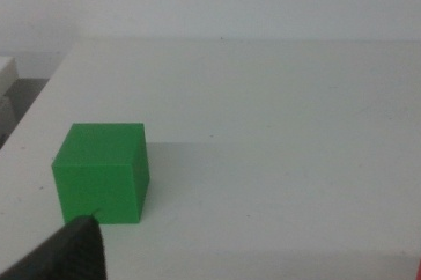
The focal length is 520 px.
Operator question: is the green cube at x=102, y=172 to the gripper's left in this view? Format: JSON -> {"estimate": true}
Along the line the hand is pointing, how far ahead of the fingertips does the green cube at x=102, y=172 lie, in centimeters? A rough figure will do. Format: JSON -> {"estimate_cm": 21}
